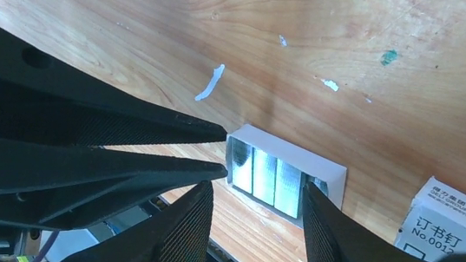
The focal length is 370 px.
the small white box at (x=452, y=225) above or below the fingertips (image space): Below.
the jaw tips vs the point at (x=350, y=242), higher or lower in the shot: Higher.
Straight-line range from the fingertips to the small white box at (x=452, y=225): 7 cm.
